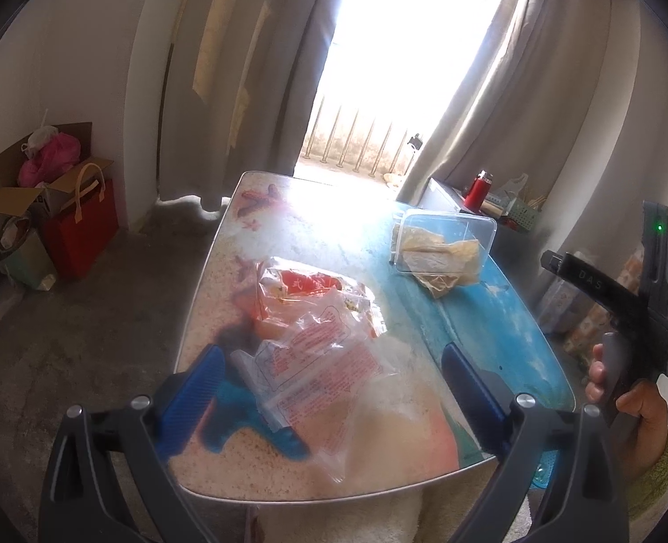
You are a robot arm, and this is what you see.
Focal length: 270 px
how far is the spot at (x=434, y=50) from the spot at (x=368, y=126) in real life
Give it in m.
0.916 m
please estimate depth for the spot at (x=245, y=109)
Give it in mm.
970 mm
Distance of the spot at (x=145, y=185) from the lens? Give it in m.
0.970 m
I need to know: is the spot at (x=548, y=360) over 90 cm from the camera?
nope
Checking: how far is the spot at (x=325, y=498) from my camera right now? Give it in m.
0.160 m
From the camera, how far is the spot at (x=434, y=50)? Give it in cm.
154.5 cm
